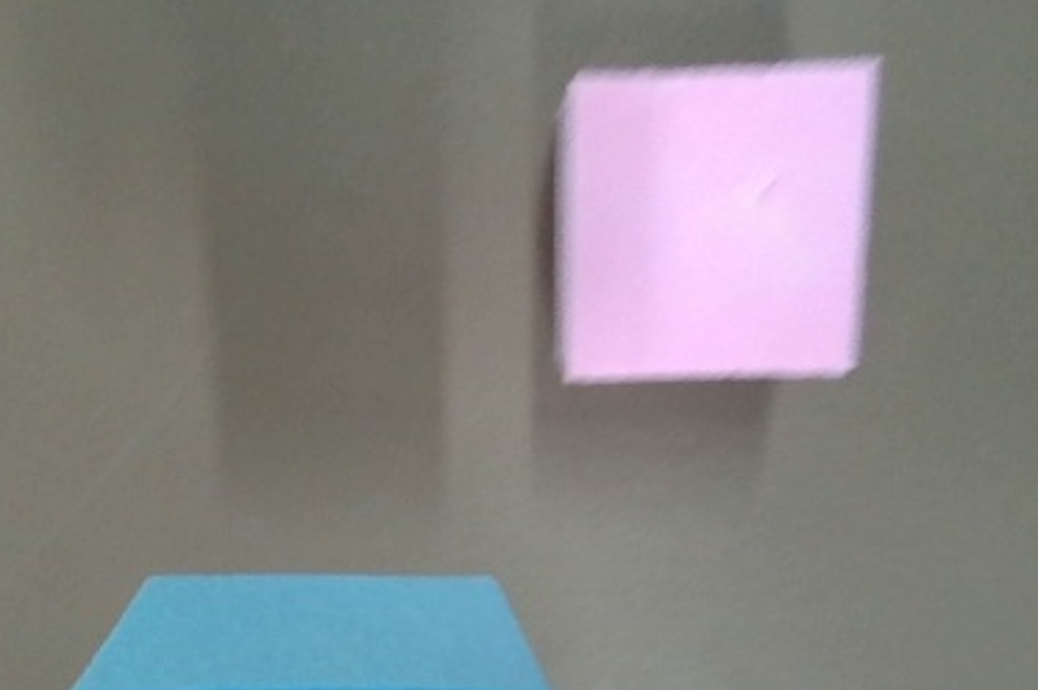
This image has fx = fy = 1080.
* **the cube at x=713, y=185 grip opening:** 63 millimetres
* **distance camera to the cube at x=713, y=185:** 221 millimetres
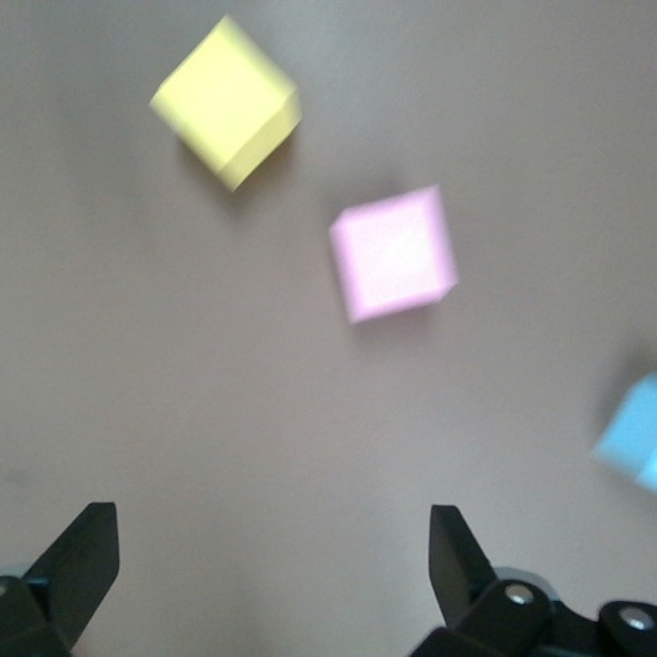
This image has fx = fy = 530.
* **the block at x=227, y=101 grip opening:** 78 millimetres
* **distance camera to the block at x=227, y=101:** 322 millimetres
